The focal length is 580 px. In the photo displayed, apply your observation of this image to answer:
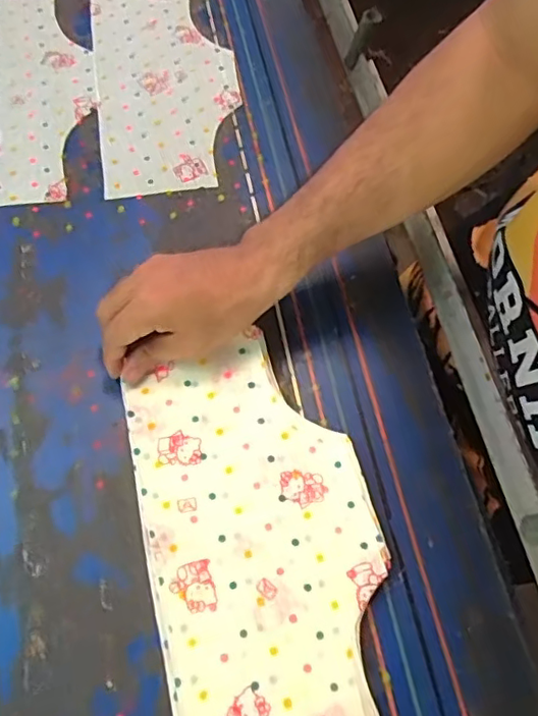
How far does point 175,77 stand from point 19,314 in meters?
0.315

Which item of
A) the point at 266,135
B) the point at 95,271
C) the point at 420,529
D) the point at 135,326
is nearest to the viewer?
the point at 135,326

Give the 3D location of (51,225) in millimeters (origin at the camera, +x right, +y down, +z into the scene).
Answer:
(-200, -123, 519)

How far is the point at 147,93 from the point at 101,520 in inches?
16.96

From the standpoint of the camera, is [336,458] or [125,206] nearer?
[336,458]

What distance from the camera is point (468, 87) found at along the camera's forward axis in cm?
36.2

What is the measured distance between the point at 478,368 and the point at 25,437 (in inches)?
14.44

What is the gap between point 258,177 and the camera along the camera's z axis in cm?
56.3

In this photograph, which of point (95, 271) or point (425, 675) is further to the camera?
point (95, 271)

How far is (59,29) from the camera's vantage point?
616 millimetres

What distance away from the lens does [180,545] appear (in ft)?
1.368

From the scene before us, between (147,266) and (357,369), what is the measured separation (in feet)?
0.651

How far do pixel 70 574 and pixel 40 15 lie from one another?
23.40 inches

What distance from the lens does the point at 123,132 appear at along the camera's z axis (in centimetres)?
57.2

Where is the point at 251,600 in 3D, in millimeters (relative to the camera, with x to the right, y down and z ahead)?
(-13, 160, 408)

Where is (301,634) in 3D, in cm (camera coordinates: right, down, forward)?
(2.0, 17.9, 40.4)

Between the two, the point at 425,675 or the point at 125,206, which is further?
the point at 125,206

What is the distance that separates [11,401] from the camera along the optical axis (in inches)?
17.95

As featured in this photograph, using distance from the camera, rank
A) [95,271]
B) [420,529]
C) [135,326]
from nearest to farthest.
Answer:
[135,326], [420,529], [95,271]

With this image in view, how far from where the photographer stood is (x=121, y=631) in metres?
0.407

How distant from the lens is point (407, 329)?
1.741 ft

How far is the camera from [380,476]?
468 mm

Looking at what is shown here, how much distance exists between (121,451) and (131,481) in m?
0.023
